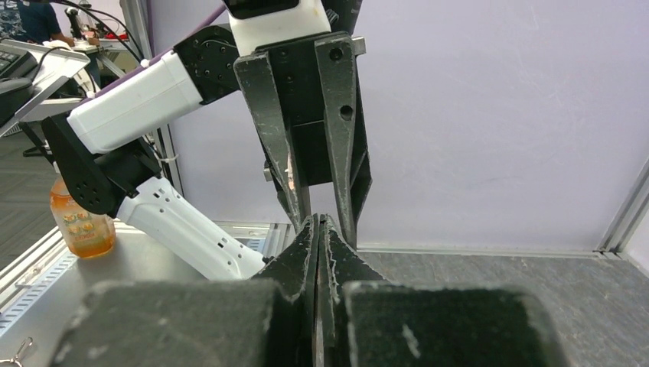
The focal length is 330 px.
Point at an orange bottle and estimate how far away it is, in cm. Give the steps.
Position in the image: (81, 222)
Edge pixels: (50, 200), (109, 250)
Apparent span = sqrt((109 - 50)^2 + (250 - 200)^2) = 77 px
Actual span: about 14.5 cm
Distance from the camera = focal length * actual span / apparent span = 330 * 14.5 / 77 = 62.1 cm
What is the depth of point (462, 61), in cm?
59.6
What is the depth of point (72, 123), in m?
0.36
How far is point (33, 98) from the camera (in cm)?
43.0
